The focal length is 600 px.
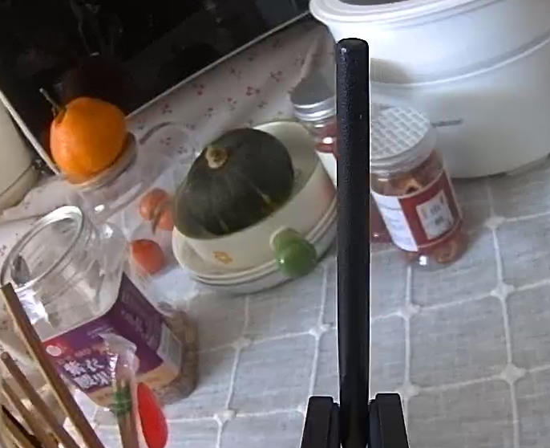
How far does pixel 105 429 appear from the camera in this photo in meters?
0.492

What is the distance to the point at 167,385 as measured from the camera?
0.471 m

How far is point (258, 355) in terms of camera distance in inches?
18.90

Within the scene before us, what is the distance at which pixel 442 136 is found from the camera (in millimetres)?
470

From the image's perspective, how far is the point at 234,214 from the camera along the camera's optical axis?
0.502m

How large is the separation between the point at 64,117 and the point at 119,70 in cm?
12.9

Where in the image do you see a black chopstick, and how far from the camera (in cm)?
(353, 226), 9.9 cm

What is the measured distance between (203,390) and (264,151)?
0.207 meters

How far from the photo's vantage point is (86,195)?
592 mm

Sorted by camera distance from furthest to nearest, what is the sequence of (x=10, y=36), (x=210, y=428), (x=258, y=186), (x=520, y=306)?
(x=10, y=36), (x=258, y=186), (x=210, y=428), (x=520, y=306)

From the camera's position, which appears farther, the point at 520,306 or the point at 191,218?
the point at 191,218

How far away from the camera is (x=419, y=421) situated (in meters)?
0.368

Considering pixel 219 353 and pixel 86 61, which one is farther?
pixel 86 61

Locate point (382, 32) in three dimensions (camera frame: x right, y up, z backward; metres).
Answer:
(0.077, 0.143, -0.426)

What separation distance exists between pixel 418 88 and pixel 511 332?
0.199 m

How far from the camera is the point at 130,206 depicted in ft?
2.266

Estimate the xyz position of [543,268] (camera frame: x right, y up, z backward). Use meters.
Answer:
(0.195, -0.032, -0.405)

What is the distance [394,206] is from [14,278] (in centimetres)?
29.2
